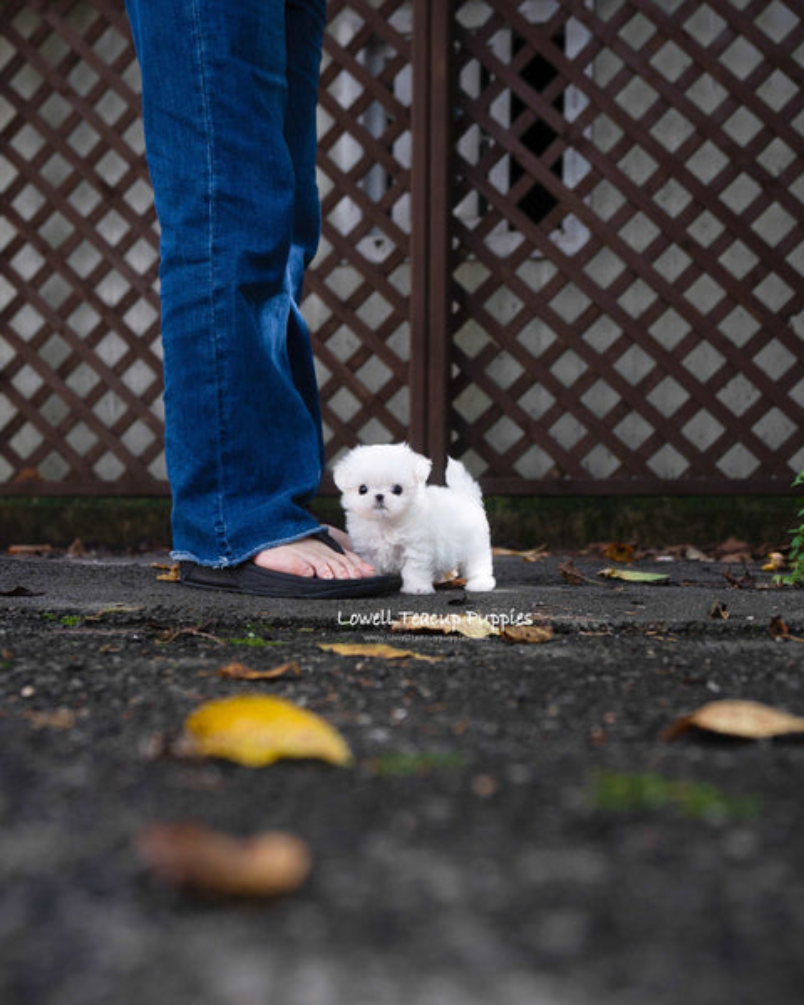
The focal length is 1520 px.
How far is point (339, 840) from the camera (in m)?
0.796
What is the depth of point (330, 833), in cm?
80.1
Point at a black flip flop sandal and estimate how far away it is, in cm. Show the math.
Pixel: (283, 580)
Opposite edges: (180, 575), (399, 585)
Size in pixels = √((399 - 180)² + (585 - 575)²) = 219 px
Real size ≈ 20.6 cm
Depth = focal length · real size / size in pixels = 1520 · 20.6 / 219 = 143.0 cm
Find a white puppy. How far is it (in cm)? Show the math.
Pixel: (414, 518)
Opposite edges: (339, 461), (493, 580)
Size in pixels = √((493 - 339)² + (580 - 461)²) = 195 px
Real size ≈ 20.1 cm
Depth = focal length · real size / size in pixels = 1520 · 20.1 / 195 = 156.7 cm
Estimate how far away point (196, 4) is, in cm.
136.9
